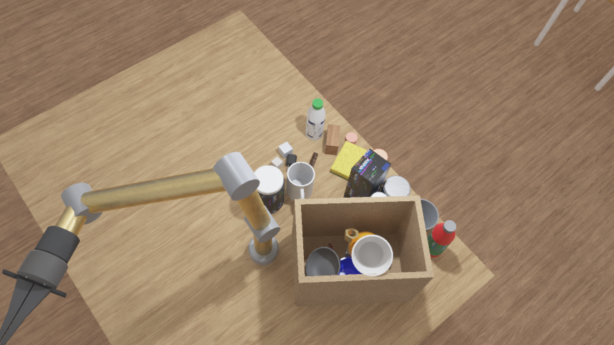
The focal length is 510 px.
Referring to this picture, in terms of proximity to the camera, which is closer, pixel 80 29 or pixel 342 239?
pixel 342 239

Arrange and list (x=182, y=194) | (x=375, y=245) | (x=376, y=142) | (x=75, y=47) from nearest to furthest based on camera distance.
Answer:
1. (x=182, y=194)
2. (x=375, y=245)
3. (x=376, y=142)
4. (x=75, y=47)

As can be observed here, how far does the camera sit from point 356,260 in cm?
116.4

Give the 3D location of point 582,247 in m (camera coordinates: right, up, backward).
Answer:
(1.177, -0.319, -2.189)

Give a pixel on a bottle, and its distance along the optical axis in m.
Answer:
(315, 120), 1.447 m

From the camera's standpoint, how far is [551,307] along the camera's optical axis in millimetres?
2060

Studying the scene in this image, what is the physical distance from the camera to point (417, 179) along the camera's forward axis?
2.299 m

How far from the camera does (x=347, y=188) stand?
1379 millimetres

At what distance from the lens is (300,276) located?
1123 millimetres

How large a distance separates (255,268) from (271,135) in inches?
16.24

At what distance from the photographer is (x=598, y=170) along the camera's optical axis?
7.782 ft

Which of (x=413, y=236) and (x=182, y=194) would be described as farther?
(x=413, y=236)

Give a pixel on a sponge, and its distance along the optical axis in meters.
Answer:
(346,160), 1.488 meters

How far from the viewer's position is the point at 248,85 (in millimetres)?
1626

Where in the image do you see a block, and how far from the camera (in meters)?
(285,149), 1.490 meters

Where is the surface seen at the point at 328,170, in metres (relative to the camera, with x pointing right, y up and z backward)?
(0.064, 0.005, -1.499)

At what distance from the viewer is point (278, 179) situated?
132.8cm

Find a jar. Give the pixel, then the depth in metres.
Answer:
(271, 187), 1.315 metres

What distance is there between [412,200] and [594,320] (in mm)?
1322

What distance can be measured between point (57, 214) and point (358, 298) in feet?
2.735

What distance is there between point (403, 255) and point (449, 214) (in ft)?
3.132
